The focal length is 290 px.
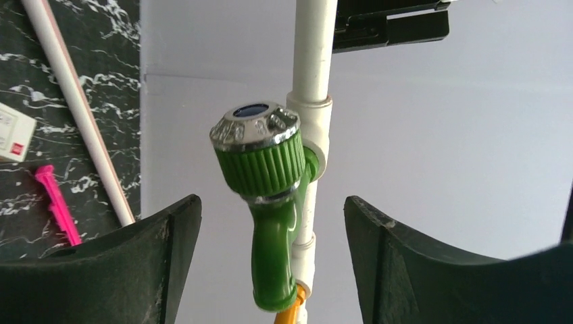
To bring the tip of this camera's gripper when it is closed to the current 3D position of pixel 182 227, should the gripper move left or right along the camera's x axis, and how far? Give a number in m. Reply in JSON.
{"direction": "left", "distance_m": 0.035}

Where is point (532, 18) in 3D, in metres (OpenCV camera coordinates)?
(0.489, -0.293, 0.579)

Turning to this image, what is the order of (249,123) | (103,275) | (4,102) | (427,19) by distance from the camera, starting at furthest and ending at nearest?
(4,102) → (427,19) → (249,123) → (103,275)

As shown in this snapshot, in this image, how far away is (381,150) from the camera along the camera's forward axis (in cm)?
65.1

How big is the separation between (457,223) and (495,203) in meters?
0.09

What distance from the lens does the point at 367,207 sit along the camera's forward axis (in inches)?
4.61

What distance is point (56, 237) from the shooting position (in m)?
0.45

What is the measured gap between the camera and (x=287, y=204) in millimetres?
130

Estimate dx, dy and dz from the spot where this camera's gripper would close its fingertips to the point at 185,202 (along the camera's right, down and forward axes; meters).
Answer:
(-0.035, -0.002, -0.025)

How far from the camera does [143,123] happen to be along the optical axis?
2.175 feet

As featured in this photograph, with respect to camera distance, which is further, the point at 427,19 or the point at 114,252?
the point at 427,19

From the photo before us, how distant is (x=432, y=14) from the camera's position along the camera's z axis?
23.2 cm

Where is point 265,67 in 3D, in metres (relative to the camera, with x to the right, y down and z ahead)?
(-0.046, -0.213, 0.637)

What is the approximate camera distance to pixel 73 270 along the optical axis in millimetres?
58

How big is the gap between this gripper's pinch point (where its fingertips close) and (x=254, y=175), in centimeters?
3.6

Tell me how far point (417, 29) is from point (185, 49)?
0.54 metres

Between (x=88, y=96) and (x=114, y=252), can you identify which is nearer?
(x=114, y=252)

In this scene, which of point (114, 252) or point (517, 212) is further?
point (517, 212)

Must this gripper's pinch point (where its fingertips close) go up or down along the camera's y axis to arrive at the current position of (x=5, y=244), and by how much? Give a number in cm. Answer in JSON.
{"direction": "down", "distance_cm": 8.5}

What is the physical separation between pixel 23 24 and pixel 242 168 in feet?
1.48

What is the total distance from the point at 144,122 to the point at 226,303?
1.599ft

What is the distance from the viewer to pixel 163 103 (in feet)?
2.17

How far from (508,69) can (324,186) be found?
1.487 feet

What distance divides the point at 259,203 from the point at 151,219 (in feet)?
0.14

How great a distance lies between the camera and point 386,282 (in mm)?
88

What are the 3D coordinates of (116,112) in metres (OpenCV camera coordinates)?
(-0.333, -0.103, 0.568)

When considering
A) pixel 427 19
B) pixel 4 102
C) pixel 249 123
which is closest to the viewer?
pixel 249 123
